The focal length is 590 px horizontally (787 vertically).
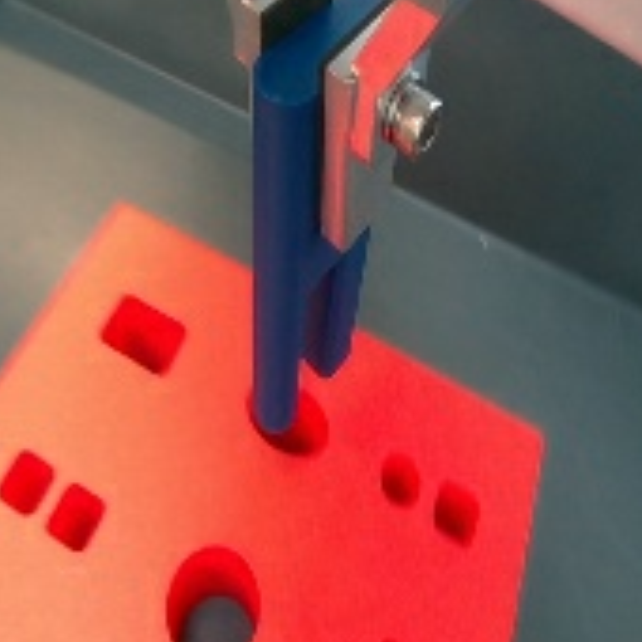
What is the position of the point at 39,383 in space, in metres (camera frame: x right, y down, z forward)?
(-0.125, 0.021, 0.254)

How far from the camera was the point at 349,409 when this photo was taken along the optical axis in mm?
270

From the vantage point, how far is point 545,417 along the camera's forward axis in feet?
1.119

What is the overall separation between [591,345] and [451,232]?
0.328 feet

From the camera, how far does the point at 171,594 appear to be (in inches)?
9.02

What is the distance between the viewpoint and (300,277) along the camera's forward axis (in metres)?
0.148

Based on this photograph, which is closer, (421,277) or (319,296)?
(319,296)

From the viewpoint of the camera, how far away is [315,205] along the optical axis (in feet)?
0.448

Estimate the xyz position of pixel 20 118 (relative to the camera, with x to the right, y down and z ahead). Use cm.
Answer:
(-20.8, -10.5, 39.2)

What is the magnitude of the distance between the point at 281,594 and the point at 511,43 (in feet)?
0.851

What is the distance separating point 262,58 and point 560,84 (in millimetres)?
271

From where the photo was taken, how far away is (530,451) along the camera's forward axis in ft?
0.897

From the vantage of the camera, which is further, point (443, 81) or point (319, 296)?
point (443, 81)

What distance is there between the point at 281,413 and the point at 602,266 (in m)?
0.277

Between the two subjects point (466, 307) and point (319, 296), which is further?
point (466, 307)

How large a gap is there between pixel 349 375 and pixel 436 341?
0.313ft

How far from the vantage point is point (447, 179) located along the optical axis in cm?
39.2

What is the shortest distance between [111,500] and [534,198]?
284 millimetres

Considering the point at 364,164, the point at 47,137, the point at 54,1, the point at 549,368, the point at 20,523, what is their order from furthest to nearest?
1. the point at 54,1
2. the point at 47,137
3. the point at 549,368
4. the point at 20,523
5. the point at 364,164

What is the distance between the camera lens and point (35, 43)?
1.408 feet

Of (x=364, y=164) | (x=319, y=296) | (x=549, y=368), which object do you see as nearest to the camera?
(x=364, y=164)

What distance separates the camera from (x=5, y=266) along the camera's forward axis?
1.110ft

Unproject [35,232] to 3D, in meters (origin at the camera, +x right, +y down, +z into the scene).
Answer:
(-0.176, -0.041, 0.352)
